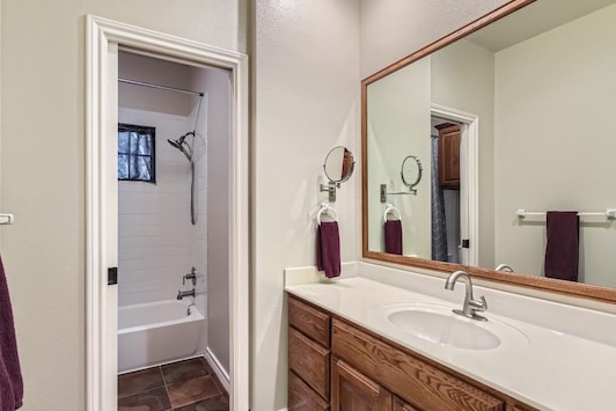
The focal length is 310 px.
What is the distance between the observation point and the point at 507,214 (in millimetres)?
1367

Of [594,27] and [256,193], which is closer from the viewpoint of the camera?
[594,27]

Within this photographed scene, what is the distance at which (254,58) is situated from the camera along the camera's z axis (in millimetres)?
1734

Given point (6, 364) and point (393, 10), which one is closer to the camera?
point (6, 364)

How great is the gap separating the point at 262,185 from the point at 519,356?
1.32m

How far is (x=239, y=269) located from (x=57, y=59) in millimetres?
1261

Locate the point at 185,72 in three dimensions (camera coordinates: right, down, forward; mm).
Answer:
(-1228, -1328, 3085)

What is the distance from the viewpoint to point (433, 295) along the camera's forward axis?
5.13 ft

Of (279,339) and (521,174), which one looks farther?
(279,339)

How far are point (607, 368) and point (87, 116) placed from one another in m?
2.05

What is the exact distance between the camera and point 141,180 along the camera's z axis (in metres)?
2.97

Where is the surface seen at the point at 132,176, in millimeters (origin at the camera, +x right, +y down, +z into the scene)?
(-1697, -275, 2933)

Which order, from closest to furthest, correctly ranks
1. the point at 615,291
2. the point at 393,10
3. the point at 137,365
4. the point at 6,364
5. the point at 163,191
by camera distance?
the point at 6,364 → the point at 615,291 → the point at 393,10 → the point at 137,365 → the point at 163,191

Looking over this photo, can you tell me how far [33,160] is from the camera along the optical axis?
1273 millimetres

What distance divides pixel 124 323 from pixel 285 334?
1.80 metres

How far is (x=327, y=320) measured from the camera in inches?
55.9

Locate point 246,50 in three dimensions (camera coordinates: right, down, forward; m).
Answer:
(-0.36, -0.88, 1.77)

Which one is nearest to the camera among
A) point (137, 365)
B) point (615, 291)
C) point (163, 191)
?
point (615, 291)

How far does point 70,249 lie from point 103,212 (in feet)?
0.68

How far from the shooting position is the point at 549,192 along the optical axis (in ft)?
4.06

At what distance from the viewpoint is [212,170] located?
102 inches

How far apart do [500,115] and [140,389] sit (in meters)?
2.70

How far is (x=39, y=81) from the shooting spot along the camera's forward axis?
1.28 m
